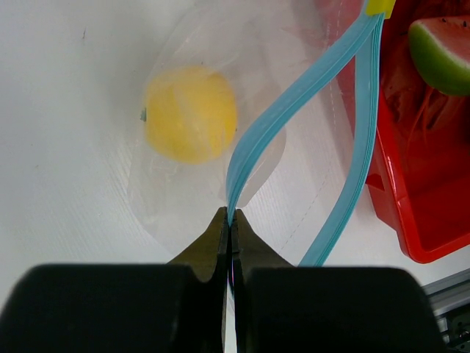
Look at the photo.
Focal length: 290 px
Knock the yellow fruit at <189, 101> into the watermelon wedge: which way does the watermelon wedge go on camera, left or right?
right
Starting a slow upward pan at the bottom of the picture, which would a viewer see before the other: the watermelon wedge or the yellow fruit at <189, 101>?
the yellow fruit
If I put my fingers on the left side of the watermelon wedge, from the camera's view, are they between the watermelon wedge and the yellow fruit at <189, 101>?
yes
